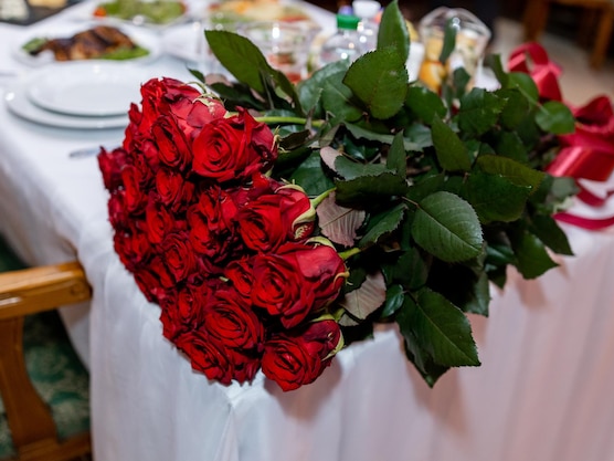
* **depth to the grilled meat @ x=87, y=44:** 2.01 meters
* **the food platter @ x=78, y=30 to the grilled meat @ x=87, y=44 dist:** 0.14 meters
* **the red ribbon @ x=585, y=138/the food platter @ x=78, y=30 farther from lens:** The food platter
